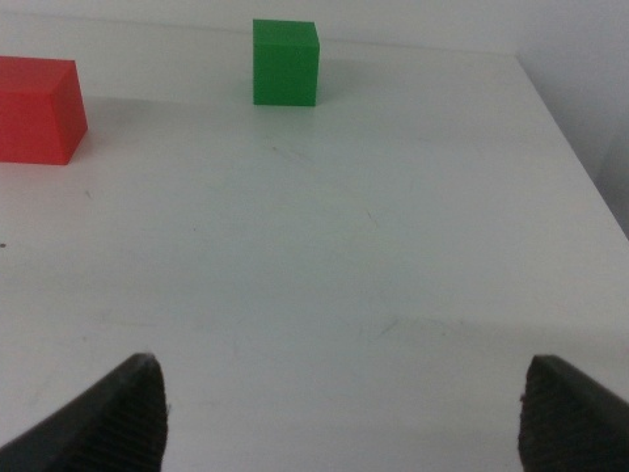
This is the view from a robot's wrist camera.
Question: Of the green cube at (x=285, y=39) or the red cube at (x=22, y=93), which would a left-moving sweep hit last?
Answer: The red cube

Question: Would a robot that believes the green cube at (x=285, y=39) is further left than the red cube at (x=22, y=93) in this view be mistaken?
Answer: Yes

